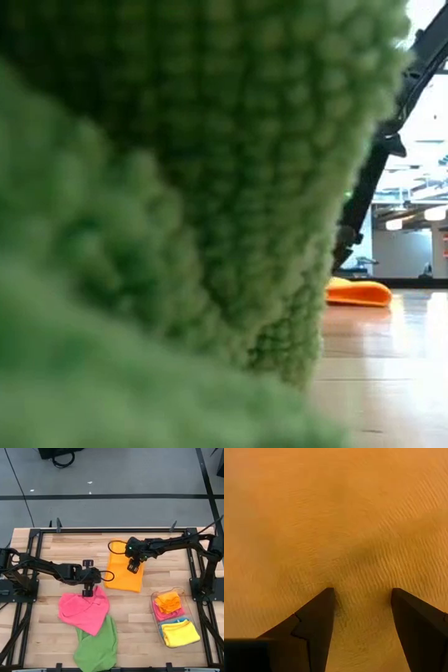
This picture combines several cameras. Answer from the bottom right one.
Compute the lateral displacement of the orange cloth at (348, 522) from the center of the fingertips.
Left by 10 mm
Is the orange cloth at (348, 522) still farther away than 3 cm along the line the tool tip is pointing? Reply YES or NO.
NO
